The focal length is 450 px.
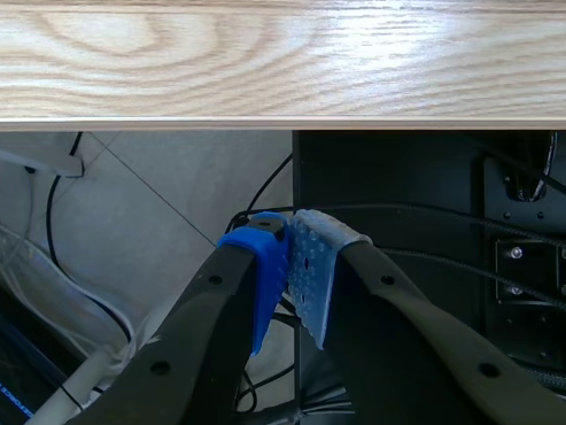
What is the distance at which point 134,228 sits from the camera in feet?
2.821

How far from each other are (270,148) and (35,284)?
52.7 centimetres

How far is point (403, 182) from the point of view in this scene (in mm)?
398

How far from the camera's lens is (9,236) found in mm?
829

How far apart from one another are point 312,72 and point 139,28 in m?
0.059

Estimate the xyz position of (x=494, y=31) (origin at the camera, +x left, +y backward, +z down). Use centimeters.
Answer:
(-7.2, -15.9, -6.2)

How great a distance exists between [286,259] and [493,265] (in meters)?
0.328

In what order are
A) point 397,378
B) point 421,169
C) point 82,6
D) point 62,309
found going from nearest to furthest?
1. point 397,378
2. point 82,6
3. point 421,169
4. point 62,309

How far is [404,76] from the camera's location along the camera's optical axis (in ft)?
0.509

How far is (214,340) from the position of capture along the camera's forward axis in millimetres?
76

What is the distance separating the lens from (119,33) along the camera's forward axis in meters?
0.143

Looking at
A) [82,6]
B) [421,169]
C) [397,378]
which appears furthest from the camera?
[421,169]

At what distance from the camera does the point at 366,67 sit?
15.3 centimetres

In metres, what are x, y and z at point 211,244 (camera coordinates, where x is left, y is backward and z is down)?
(0.140, -0.877, 0.062)

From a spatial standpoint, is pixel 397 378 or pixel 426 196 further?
pixel 426 196

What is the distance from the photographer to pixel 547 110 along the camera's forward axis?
16.2 cm

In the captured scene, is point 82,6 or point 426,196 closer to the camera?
point 82,6

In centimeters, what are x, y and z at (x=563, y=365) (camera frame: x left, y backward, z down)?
(-24.1, -40.3, 13.3)

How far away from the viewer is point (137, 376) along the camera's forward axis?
0.065 m

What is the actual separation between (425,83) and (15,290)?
0.889 m

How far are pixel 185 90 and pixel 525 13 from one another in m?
0.120

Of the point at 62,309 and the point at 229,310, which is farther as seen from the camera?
the point at 62,309

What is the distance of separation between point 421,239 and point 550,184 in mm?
111
